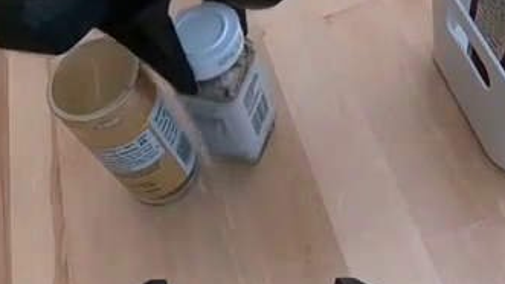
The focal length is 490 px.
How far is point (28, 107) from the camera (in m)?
0.443
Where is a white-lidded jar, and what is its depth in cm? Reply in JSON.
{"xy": [229, 109], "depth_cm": 28.6}
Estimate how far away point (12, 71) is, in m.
0.471
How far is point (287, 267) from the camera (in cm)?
30.9
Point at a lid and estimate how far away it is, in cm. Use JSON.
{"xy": [206, 22], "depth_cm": 26.7}
